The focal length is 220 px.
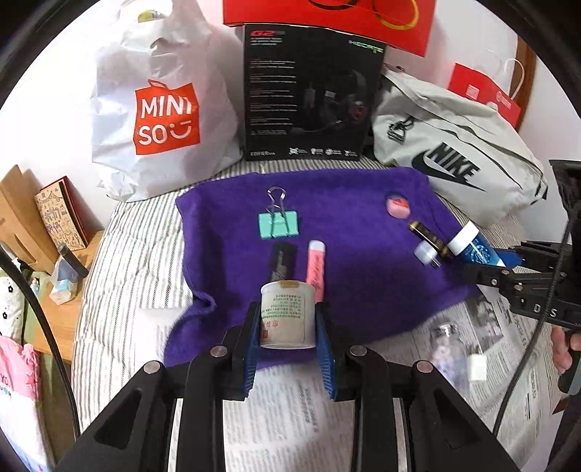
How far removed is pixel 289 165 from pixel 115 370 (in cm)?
37.3

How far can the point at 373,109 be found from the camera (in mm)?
296

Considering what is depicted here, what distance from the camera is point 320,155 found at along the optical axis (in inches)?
14.32

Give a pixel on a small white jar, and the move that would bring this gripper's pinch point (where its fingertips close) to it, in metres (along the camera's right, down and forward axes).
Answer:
[288,314], offset (0.001, -0.005, -0.028)

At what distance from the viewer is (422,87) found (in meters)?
0.233

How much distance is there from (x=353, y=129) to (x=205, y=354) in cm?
38.0

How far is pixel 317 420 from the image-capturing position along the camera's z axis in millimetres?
142

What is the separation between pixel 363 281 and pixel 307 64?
296mm

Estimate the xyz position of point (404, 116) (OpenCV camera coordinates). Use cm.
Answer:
(20.6, -24.0, 30.0)

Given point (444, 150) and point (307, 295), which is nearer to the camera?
point (307, 295)

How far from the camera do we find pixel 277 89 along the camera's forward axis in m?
0.257

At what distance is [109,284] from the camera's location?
0.663ft

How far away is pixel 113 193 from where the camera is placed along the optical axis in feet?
0.856

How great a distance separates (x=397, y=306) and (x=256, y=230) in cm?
17.4

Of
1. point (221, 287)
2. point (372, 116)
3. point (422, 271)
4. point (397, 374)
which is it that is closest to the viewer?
point (397, 374)

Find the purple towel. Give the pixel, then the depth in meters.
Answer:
(349, 276), 0.222 meters

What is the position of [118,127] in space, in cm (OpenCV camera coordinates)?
(-21.4, -15.8, 18.9)

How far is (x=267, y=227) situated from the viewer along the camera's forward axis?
242 mm

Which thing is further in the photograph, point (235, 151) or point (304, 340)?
point (235, 151)
